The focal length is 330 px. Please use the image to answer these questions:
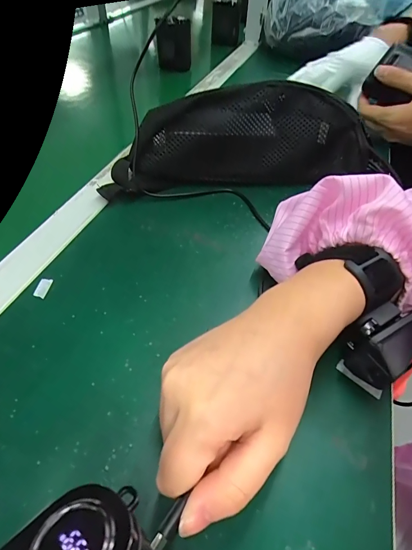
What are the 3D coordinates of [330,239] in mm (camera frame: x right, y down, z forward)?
(96, -27, 254)

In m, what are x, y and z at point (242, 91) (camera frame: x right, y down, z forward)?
(0.040, -0.199, 0.357)

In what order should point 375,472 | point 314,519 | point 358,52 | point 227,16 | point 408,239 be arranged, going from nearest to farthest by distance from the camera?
point 314,519, point 375,472, point 408,239, point 358,52, point 227,16

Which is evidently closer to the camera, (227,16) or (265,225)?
(265,225)

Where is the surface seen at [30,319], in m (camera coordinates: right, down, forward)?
(-0.138, 0.035, 0.260)

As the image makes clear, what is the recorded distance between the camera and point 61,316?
0.865 ft

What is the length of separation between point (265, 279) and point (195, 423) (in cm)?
17.1

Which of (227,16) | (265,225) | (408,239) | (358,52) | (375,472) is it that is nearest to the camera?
(375,472)

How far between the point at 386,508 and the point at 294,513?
54mm

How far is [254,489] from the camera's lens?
5.54 inches

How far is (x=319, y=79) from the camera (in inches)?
22.32

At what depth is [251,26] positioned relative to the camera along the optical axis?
2.675 ft

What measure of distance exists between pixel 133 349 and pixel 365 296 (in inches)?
6.51

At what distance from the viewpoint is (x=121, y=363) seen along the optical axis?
0.240 metres

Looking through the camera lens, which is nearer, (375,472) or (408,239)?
(375,472)

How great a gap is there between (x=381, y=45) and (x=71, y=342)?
651 millimetres

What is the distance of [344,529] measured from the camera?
178 millimetres

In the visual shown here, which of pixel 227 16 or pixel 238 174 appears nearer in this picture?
pixel 238 174

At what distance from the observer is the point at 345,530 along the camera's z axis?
0.583ft

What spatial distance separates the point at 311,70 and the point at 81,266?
51.4cm

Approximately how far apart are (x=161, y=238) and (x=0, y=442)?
207mm

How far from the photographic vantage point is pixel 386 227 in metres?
0.230

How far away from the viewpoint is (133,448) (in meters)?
0.202
